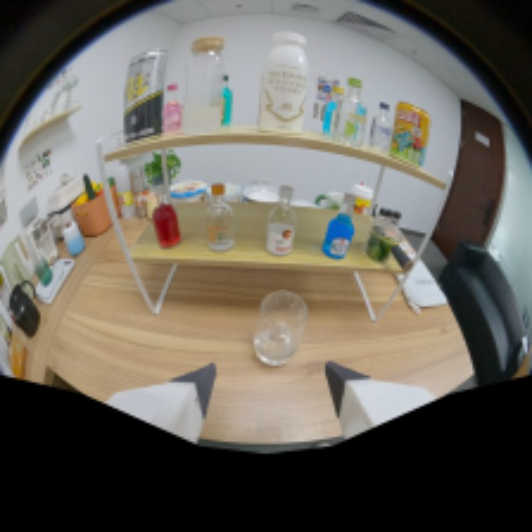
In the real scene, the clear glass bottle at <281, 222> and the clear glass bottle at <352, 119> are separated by 0.162 meters, point to point.
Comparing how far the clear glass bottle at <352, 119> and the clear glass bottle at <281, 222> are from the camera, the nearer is the clear glass bottle at <352, 119>.
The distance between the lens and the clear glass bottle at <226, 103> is 0.242 meters.
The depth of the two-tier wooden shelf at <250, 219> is 0.380 meters.
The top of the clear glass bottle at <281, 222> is 0.239 meters above the tabletop.
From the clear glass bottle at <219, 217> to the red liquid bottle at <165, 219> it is 0.083 meters.
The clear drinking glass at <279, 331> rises 0.135 meters from the tabletop.
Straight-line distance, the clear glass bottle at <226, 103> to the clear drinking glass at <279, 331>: 0.343 meters.
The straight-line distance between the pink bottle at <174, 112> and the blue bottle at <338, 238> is 0.333 meters.
